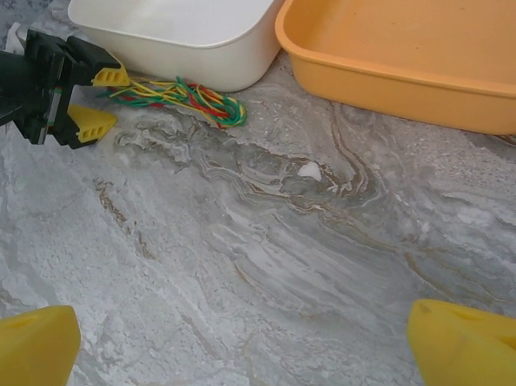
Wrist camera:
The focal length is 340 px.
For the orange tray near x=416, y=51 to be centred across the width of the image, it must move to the left.
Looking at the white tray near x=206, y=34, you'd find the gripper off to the right in this shot.
